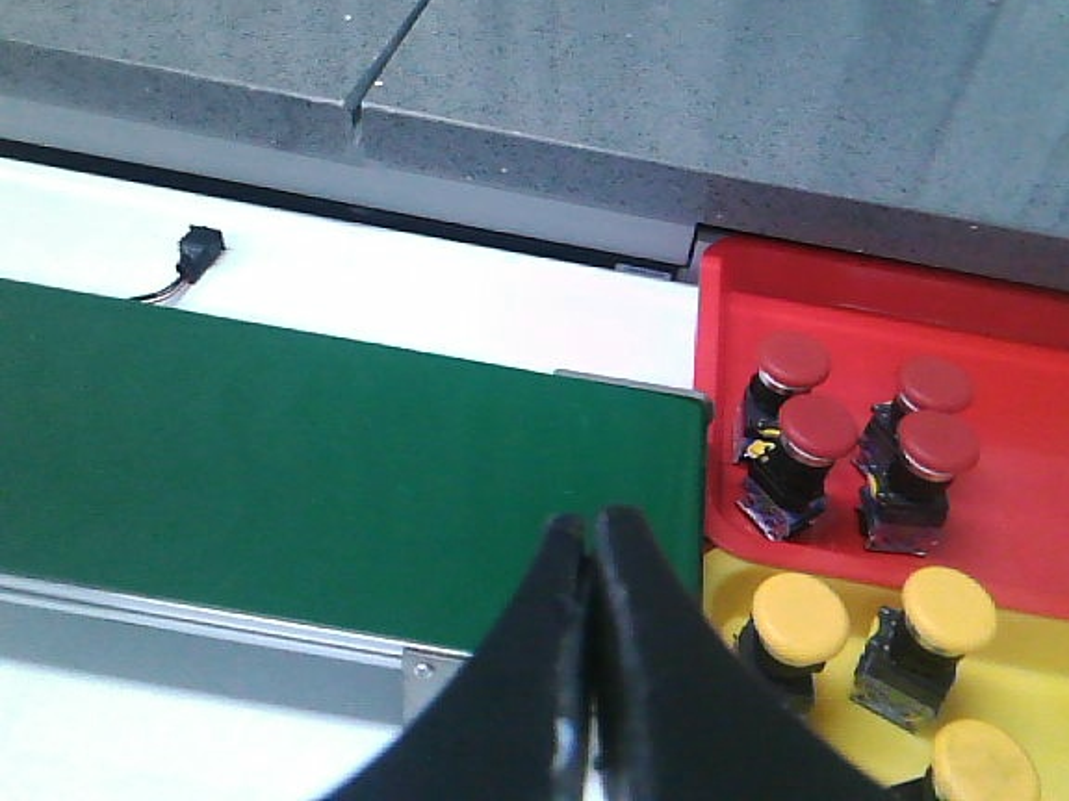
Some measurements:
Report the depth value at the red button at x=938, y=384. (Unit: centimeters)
~45.8 cm
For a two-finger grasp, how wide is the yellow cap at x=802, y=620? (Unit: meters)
~0.035 m
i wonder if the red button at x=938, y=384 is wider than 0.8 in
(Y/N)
Y
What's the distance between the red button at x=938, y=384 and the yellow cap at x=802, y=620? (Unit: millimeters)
~164 mm
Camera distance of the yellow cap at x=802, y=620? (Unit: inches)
~13.8 in
